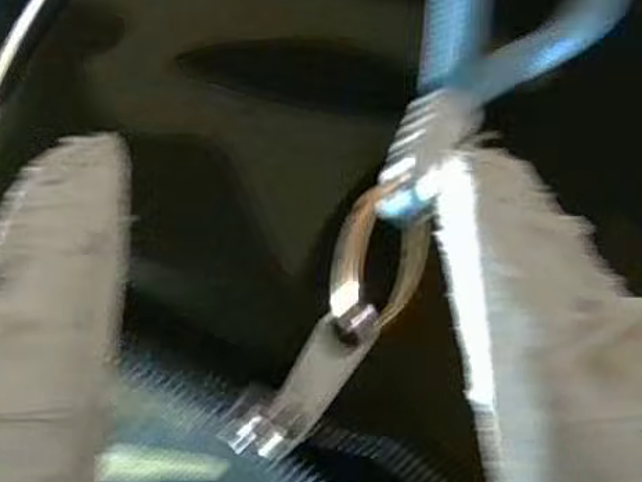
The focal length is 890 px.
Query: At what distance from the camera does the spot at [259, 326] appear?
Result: About 18.3 cm
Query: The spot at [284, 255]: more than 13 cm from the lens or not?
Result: Yes
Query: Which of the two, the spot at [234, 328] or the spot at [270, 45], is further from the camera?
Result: The spot at [270, 45]
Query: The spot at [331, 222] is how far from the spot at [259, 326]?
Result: About 3.0 cm
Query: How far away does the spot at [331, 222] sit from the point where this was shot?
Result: About 19.7 cm
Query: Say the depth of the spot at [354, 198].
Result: About 20.1 cm
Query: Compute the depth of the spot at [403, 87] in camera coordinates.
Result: About 22.2 cm
